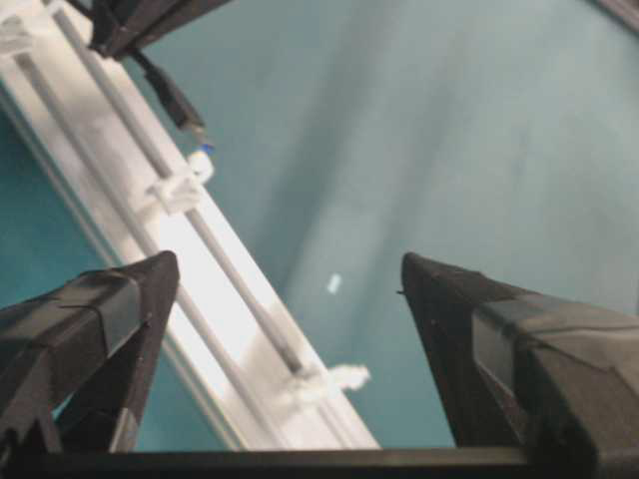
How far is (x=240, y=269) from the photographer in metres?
0.331

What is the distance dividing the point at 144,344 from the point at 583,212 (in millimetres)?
447

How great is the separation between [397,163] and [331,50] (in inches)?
3.59

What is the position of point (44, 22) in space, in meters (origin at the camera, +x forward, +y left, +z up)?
(0.325, 0.135, 0.109)

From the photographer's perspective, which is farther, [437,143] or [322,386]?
[437,143]

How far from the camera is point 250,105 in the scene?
1.310 ft

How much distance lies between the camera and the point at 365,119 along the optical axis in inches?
17.15

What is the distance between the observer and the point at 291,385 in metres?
0.319

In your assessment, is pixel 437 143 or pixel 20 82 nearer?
pixel 20 82

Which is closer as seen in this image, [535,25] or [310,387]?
[310,387]

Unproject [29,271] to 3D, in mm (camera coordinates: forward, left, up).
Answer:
(313, 137, -19)

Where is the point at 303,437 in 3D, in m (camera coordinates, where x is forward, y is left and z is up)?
(0.316, 0.002, -0.101)

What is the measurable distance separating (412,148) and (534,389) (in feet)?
1.220

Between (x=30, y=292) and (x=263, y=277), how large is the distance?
0.377ft

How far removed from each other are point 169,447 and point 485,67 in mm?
371

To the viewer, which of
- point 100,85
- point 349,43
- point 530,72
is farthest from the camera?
point 530,72

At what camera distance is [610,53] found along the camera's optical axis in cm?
59.2

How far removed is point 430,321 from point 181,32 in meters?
0.307

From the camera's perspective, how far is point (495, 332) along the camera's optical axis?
101 mm

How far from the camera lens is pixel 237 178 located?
1.244ft

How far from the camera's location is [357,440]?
0.329 meters

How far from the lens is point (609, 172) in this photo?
535 millimetres

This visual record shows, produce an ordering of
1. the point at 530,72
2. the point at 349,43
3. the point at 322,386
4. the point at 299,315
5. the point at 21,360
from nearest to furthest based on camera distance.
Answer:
the point at 21,360 → the point at 322,386 → the point at 299,315 → the point at 349,43 → the point at 530,72
